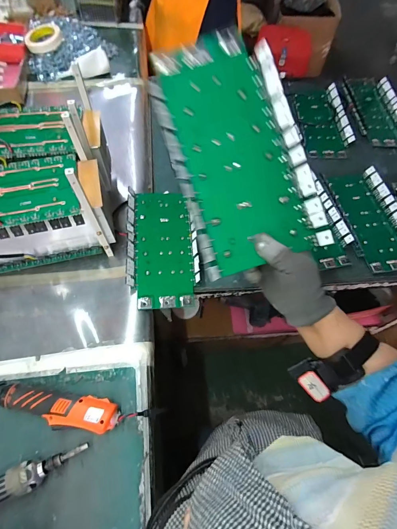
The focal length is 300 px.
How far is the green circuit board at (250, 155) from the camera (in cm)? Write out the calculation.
Opposite edges: (192, 46), (263, 265)
Actual size ≈ 27.9 cm
Apparent size = √((263 - 192)² + (265 - 46)²) = 230 px
Distance = focal length · actual size / apparent size = 300 · 27.9 / 230 = 36.4 cm
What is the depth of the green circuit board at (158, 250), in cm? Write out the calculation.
Opposite edges: (163, 193), (162, 310)
Actual size ≈ 25.4 cm
Apparent size = √((163 - 162)² + (310 - 193)²) = 117 px
Distance = focal length · actual size / apparent size = 300 · 25.4 / 117 = 65.1 cm
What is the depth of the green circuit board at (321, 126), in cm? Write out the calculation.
Opposite edges: (313, 89), (336, 158)
Actual size ≈ 21.4 cm
Apparent size = √((336 - 313)² + (158 - 89)²) = 73 px
Distance = focal length · actual size / apparent size = 300 · 21.4 / 73 = 87.9 cm
